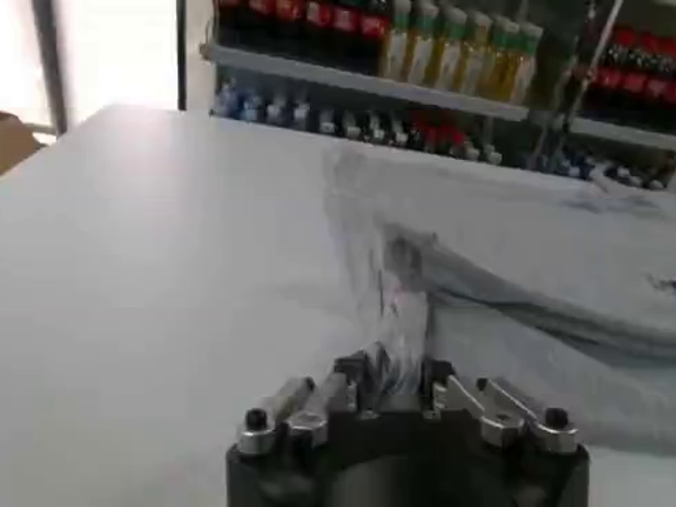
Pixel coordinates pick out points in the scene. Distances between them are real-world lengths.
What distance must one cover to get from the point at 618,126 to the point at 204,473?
4.729 feet

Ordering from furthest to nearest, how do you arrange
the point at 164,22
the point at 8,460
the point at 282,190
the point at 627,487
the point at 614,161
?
the point at 164,22 → the point at 614,161 → the point at 282,190 → the point at 627,487 → the point at 8,460

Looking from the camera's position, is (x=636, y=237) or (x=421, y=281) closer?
(x=421, y=281)

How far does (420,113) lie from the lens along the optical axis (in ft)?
4.61

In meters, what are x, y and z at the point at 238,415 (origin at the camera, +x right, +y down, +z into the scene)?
(-0.043, 0.070, 0.199)

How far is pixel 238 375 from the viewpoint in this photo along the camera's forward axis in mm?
218

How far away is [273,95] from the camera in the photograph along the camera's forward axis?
137.5 cm

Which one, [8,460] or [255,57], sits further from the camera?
[255,57]

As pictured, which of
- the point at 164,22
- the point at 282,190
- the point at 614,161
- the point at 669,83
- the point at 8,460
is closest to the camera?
the point at 8,460

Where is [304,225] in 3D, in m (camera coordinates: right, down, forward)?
(-0.025, -0.021, 0.350)

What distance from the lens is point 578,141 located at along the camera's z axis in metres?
1.49

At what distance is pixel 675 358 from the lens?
0.27 meters

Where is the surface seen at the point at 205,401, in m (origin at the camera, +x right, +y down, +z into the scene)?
(-0.058, 0.065, 0.202)

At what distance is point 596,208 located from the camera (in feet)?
1.58

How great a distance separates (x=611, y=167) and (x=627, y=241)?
1.15m

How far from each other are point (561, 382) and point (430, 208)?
20.7cm

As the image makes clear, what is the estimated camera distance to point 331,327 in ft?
0.84

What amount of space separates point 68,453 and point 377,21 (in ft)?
3.92

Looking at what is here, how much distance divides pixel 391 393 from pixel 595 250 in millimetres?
295

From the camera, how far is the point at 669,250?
0.42 m

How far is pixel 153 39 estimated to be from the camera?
1.72m

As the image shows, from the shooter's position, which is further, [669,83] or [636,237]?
[669,83]

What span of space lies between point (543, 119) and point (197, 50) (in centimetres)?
91.0
